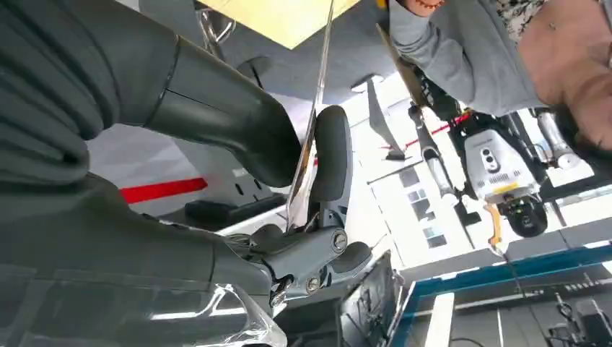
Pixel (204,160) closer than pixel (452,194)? yes
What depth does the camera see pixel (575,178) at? The distance between the lens and pixel (575,178) is 4.56m.
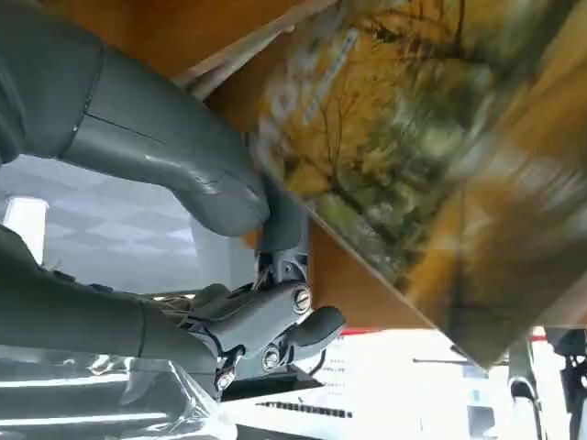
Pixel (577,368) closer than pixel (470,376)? yes
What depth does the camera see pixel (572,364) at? The distance between the lens and pixel (572,364) is 1.62m.
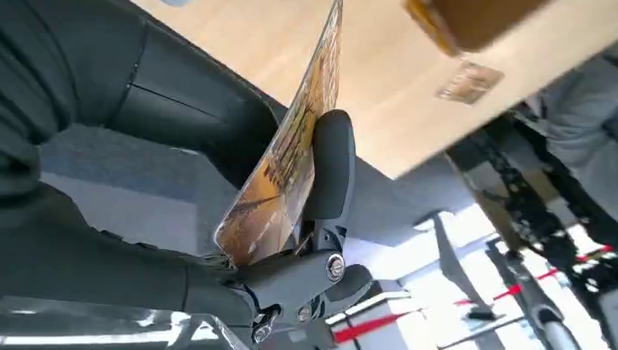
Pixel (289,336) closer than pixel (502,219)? yes
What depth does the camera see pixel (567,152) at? The distance between the lens and pixel (567,152) is 0.75m.
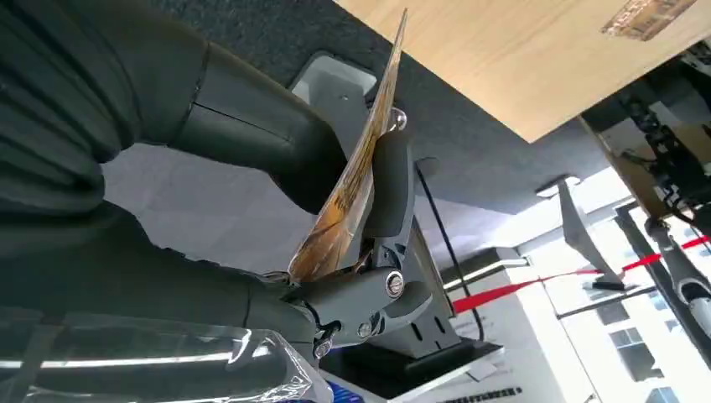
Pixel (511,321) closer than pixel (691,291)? no
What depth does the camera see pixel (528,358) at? The distance between the lens and pixel (528,358) is 4.50m.
